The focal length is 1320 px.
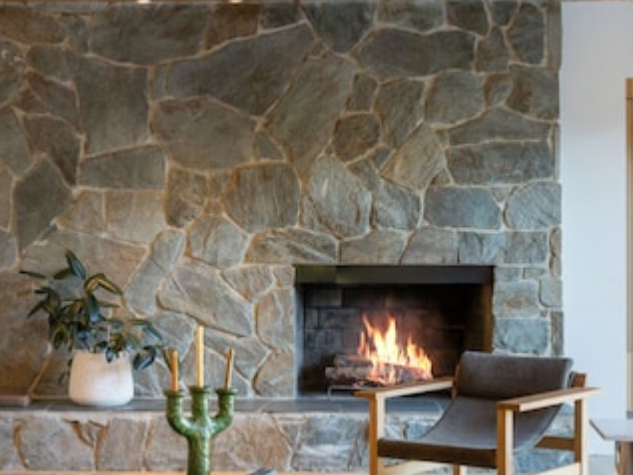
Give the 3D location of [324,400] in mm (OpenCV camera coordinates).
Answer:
(40, 851, 6941)

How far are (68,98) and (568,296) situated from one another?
2840 mm

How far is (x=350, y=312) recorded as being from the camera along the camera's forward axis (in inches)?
288

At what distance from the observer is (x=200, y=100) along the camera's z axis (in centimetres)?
695

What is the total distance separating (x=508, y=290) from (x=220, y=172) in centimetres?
163

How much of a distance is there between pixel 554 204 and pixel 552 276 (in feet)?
1.24

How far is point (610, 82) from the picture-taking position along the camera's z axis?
7.12 metres

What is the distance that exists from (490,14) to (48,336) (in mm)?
2873

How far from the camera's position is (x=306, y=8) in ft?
22.9

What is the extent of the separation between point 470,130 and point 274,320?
1431 mm

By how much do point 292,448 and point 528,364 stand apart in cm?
130

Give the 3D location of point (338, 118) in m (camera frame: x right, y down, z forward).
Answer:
(0.11, -0.62, 6.97)

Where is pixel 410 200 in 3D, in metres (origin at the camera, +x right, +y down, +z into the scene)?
(0.49, -0.19, 7.00)

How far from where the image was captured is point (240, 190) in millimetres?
6962

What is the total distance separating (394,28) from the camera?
6994 mm

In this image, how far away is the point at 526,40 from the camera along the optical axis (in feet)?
23.1

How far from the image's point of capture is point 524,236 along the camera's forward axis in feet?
23.1

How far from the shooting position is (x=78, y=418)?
257 inches
